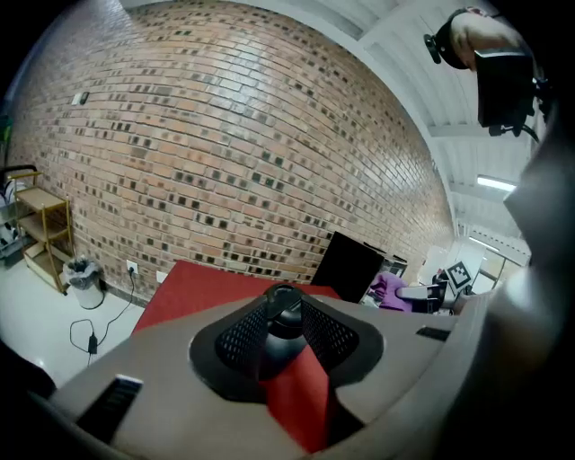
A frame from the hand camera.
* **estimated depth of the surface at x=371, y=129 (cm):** 78.5
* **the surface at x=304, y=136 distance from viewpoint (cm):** 68.5
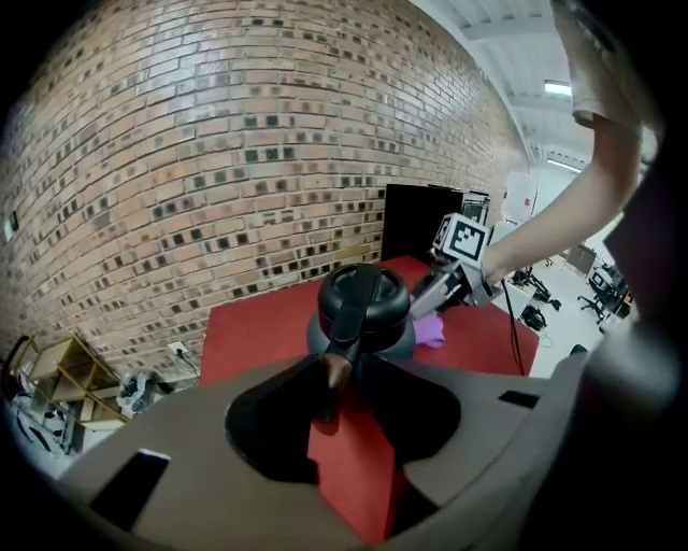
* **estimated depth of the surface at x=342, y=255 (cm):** 85.8
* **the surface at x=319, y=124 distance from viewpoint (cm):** 51.0
